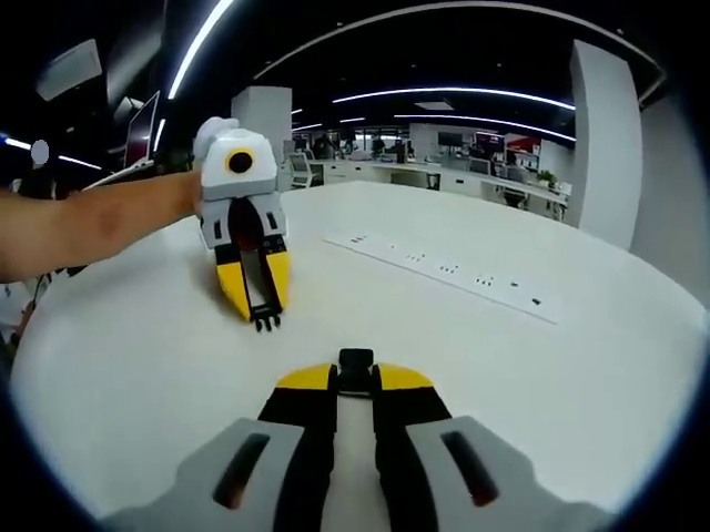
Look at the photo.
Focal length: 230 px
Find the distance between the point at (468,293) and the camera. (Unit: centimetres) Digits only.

20.6

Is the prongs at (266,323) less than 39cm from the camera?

Yes

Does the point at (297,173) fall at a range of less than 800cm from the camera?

Yes

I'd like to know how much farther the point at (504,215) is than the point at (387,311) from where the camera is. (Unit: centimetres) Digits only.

31.8

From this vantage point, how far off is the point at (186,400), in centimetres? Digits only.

10.2

